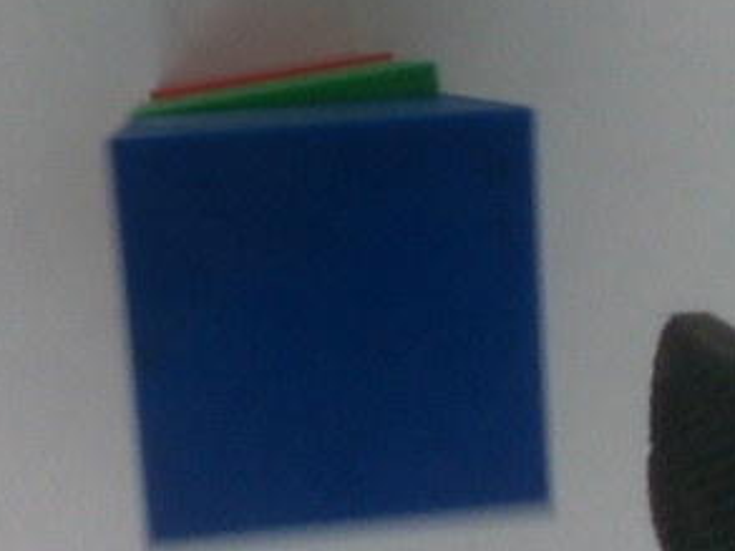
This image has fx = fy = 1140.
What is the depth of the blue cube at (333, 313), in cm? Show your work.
Actual size ≈ 5.9 cm
Endpoints: (132, 332), (536, 295)
Size in the image = √((536 - 132)² + (332 - 295)²) = 406 px
Distance from the camera = focal length · actual size / size in the image = 1140 · 5.9 / 406 = 16.6 cm
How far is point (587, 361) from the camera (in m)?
0.274
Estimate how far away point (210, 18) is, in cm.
26.4
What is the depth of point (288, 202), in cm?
15.1
